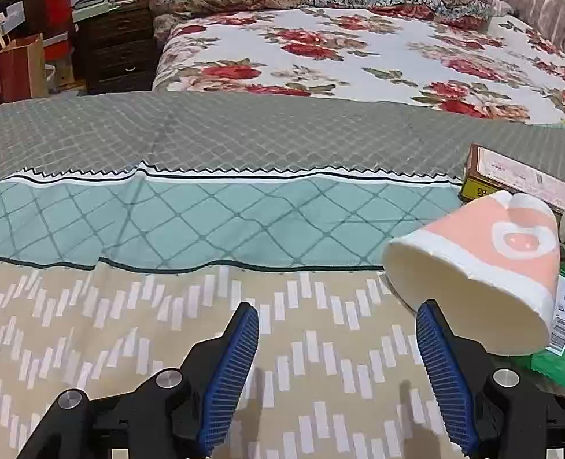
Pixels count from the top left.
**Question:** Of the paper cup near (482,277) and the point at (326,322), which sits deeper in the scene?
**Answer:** The point at (326,322) is farther.

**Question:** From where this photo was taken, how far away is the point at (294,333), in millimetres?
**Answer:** I'd estimate 159 mm.

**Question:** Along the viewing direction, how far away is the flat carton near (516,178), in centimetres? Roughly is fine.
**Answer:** It's about 22 cm away.

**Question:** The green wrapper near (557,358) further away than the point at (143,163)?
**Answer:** no

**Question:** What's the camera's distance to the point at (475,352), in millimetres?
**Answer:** The point at (475,352) sits about 80 mm away.

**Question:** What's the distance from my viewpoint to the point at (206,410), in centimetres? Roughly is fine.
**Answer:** Roughly 7 cm from the viewpoint.

